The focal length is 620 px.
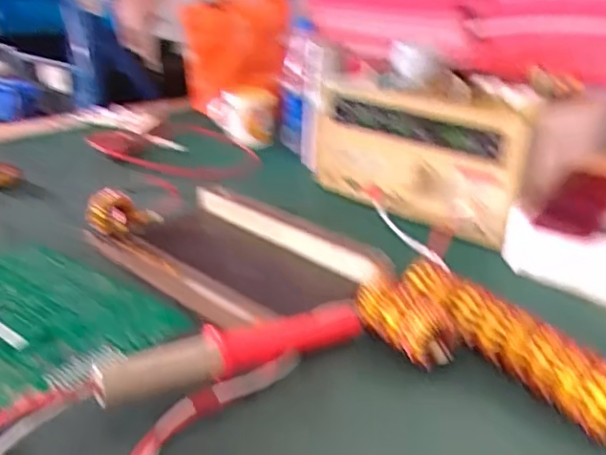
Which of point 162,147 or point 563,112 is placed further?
point 162,147

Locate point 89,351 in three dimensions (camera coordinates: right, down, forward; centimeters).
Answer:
(-18.7, 10.8, 54.7)

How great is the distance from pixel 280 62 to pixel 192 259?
549 mm

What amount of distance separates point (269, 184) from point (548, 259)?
496 millimetres

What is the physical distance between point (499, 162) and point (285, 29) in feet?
1.708

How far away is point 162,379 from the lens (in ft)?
1.558

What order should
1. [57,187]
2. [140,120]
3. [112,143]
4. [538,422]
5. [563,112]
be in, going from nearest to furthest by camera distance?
[538,422], [563,112], [57,187], [112,143], [140,120]

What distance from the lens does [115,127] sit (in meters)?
1.116

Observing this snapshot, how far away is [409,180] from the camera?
2.717ft

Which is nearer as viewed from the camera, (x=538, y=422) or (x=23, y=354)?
(x=538, y=422)

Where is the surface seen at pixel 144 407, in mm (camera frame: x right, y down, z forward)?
(-118, 134, 465)

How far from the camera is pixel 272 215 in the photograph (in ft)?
2.481

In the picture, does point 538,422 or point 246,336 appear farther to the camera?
point 246,336

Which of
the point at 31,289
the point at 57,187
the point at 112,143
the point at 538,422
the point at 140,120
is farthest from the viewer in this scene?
the point at 140,120

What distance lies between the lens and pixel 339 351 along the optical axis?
0.565 meters

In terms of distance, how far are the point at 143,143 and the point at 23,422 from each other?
2.261 ft

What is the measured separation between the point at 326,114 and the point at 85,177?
1.229 ft

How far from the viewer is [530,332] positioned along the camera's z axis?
516mm

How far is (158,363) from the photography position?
47.6 cm

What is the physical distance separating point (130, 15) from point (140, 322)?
925 millimetres

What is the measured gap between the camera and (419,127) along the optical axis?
79.7 cm

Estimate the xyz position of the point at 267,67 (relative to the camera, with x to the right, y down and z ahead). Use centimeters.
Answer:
(-6.6, -29.3, 114.2)

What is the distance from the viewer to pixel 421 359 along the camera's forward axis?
539 millimetres
